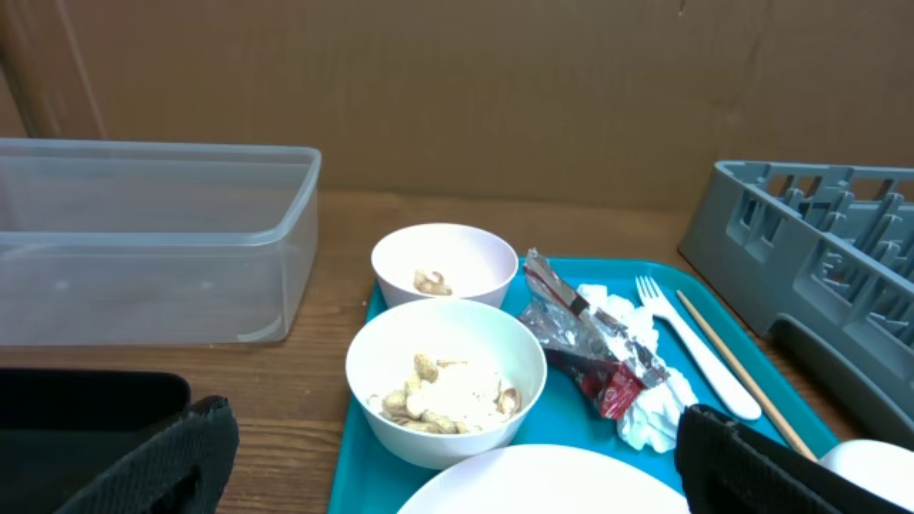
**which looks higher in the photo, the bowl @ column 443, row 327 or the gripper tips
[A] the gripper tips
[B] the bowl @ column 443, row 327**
[B] the bowl @ column 443, row 327

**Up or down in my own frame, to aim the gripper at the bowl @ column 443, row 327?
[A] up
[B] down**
[B] down

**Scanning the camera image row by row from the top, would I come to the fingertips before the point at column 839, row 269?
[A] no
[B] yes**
[A] no

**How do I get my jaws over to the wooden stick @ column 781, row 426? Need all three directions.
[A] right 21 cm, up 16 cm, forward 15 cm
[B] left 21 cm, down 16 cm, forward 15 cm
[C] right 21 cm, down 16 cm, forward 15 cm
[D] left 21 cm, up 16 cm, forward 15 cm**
[C] right 21 cm, down 16 cm, forward 15 cm

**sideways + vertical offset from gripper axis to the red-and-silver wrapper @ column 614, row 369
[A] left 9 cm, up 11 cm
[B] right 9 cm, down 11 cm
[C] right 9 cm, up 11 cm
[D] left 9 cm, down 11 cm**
[B] right 9 cm, down 11 cm

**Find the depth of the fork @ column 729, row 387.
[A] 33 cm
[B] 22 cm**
[A] 33 cm

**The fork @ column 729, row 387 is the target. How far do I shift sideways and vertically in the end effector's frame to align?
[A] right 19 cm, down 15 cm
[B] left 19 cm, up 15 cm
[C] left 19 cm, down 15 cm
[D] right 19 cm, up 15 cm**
[A] right 19 cm, down 15 cm

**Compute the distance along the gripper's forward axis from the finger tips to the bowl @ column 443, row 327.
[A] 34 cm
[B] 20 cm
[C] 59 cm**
[B] 20 cm

